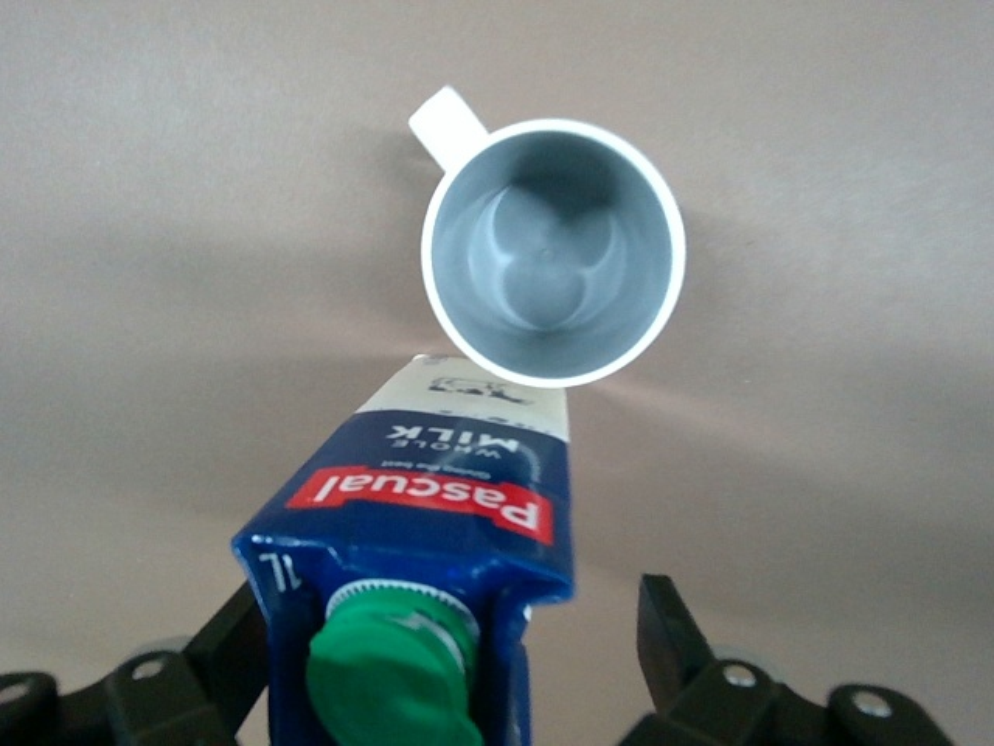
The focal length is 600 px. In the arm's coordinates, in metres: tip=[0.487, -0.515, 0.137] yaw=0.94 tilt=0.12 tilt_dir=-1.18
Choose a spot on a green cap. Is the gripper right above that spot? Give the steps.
Green cap: at (392, 661)
Where the gripper would land: (498, 452)
Offset right in the picture ≈ -0.006 m
Offset up in the picture ≈ 0.023 m (measured in the arm's xy plane; from this camera angle, the point appears below the landing spot)
Picture right, in the arm's axes = (cos(yaw), sin(yaw)) = (cos(0.94), sin(0.94)) = (0.590, 0.808)
Picture up, in the arm's axes = (-sin(yaw), cos(yaw)) = (-0.808, 0.590)
Move = offset right · picture right + offset up · picture up = -0.006 · (0.590, 0.808) + 0.023 · (-0.808, 0.590) = (-0.022, 0.009) m
New position = tip + move = (0.487, -0.515) + (-0.022, 0.009) = (0.465, -0.506) m
Length of the move = √((-0.022)² + 0.009²) = 0.024 m
Lined up (within 0.02 m)? 0.024 ≥ 0.02, so no
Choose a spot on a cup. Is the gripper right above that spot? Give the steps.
Cup: at (553, 247)
Where the gripper would land: (498, 452)
Offset right in the picture ≈ 0.028 m
Offset up in the picture ≈ 0.099 m
Picture right, in the arm's axes = (cos(yaw), sin(yaw)) = (cos(0.94), sin(0.94)) = (0.590, 0.808)
Picture up, in the arm's axes = (-sin(yaw), cos(yaw)) = (-0.808, 0.590)
Move = offset right · picture right + offset up · picture up = 0.028 · (0.590, 0.808) + 0.099 · (-0.808, 0.590) = (-0.063, 0.081) m
New position = tip + move = (0.487, -0.515) + (-0.063, 0.081) = (0.424, -0.434) m
Length of the move = √((-0.063)² + 0.081²) = 0.103 m
Lined up (within 0.02 m)? 0.103 ≥ 0.02, so no
